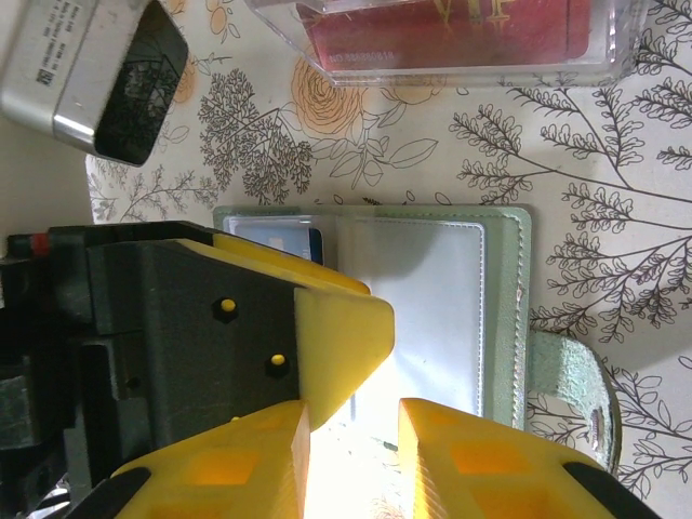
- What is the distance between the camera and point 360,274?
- around 17.2 cm
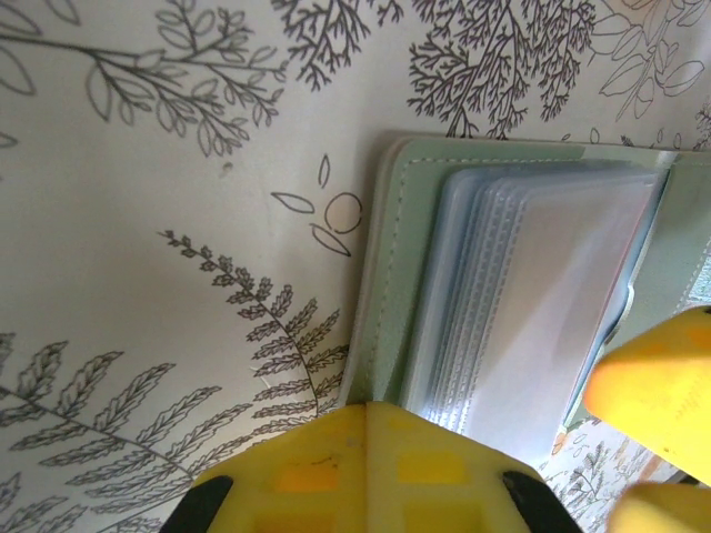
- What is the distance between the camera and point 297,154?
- around 6.4 cm
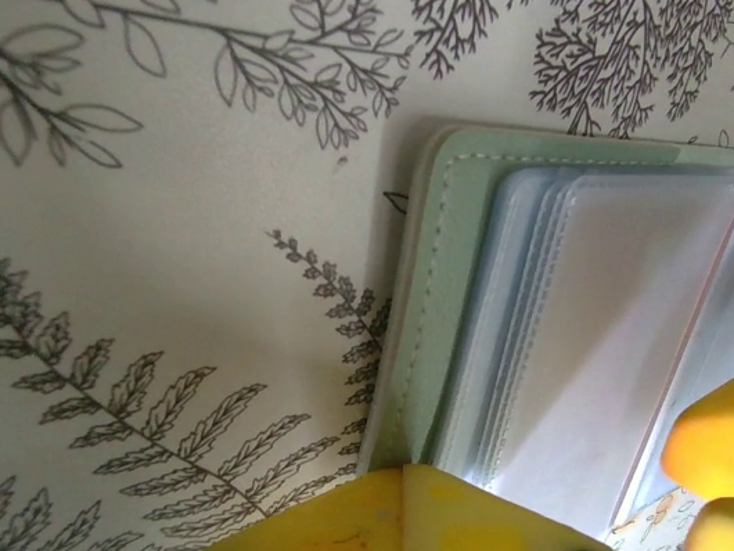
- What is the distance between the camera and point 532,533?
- around 6.6 cm
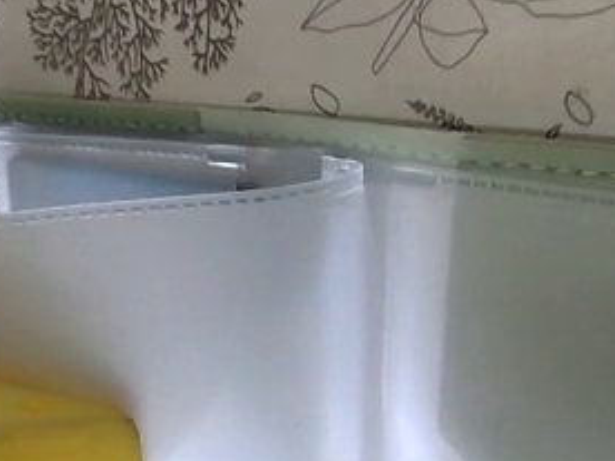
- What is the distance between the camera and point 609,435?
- around 11.0 cm
